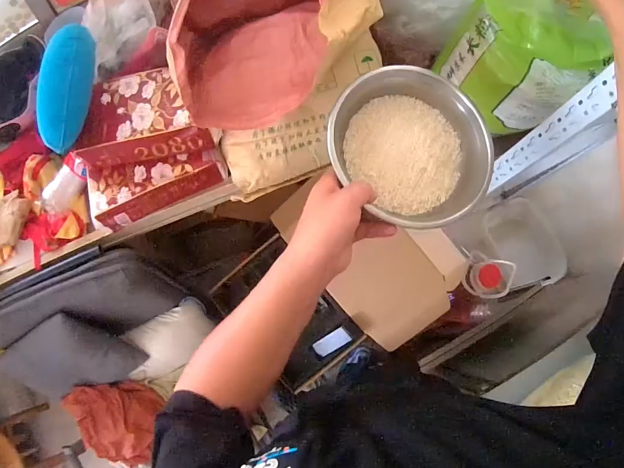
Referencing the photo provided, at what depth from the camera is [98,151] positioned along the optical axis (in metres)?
0.58

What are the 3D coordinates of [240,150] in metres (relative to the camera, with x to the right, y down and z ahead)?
(-0.122, -0.138, 0.607)

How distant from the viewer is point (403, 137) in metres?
0.44

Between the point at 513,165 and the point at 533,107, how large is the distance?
0.13m

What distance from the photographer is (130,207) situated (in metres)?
0.59

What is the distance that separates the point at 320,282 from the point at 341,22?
0.33 m

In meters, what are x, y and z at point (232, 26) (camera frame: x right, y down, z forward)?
(-0.134, -0.319, 0.504)

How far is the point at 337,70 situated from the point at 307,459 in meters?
0.59

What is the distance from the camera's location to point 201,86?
20.87 inches

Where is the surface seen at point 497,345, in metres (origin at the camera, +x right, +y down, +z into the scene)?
(0.461, 0.292, 0.826)

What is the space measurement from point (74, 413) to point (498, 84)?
133.3 centimetres

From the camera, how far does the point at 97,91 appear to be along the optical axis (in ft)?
1.80

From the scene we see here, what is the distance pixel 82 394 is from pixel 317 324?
69.7 cm

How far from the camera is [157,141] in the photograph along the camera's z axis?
1.823 feet

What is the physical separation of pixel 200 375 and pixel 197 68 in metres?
0.44

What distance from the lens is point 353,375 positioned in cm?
90.1

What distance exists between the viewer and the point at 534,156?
0.57 metres

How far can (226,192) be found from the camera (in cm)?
66.9
